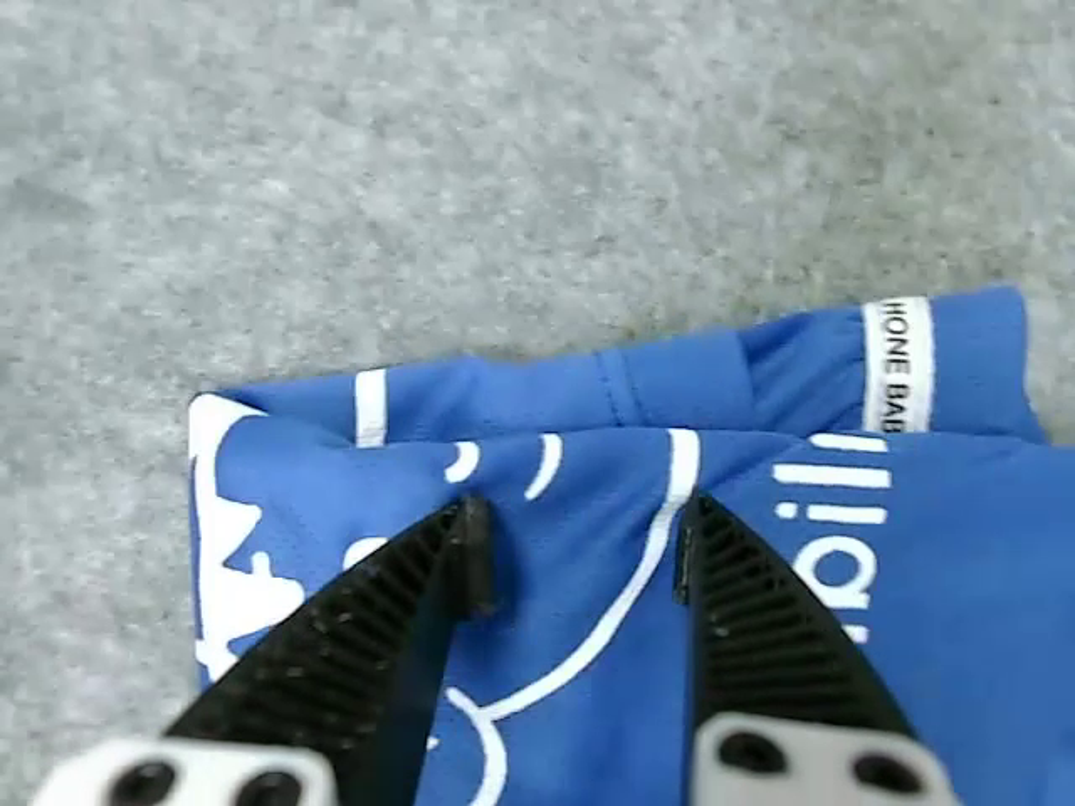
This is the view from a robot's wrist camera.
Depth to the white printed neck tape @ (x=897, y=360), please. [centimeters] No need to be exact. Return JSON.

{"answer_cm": 13}

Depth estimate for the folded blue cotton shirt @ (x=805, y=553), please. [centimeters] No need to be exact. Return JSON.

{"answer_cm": 13}

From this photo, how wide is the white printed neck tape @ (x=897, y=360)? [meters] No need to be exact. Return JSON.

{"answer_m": 0.01}

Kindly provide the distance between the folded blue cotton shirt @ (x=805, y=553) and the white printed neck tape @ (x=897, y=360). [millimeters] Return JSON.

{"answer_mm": 38}

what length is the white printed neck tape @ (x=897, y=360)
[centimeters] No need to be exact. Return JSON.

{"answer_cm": 2}

